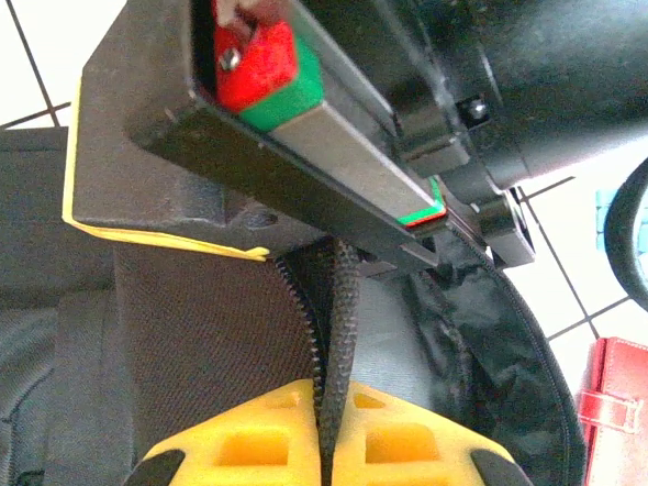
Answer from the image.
The actual distance between the spot at (233, 273) and the spot at (348, 28) is close to 8.6 centimeters.
Seen from the camera, of the spot at (227, 228) and the spot at (233, 273) the further one is the spot at (233, 273).
The distance separating the spot at (112, 178) and the spot at (501, 188) is roughly 6.8 centimeters.
The image puts the spot at (501, 188) at a depth of 7.4 centimeters.
The distance from the camera to the spot at (594, 421) is 29.7 centimeters.
From the camera's viewpoint, the farther of the spot at (112, 178) and the spot at (85, 7) is the spot at (85, 7).
The spot at (348, 28) appears at a camera distance of 4.0 centimeters.
